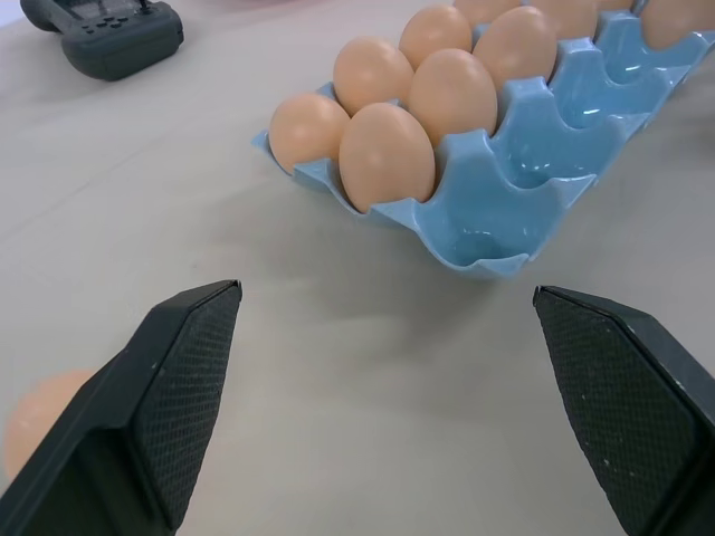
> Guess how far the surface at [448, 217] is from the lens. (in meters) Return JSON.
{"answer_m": 0.179}
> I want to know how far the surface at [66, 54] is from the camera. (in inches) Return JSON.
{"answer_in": 14.1}
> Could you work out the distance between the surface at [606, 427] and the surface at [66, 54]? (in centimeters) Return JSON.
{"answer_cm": 45.0}
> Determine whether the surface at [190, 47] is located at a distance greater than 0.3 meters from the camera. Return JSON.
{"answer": true}
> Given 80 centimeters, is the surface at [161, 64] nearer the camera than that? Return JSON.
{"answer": true}
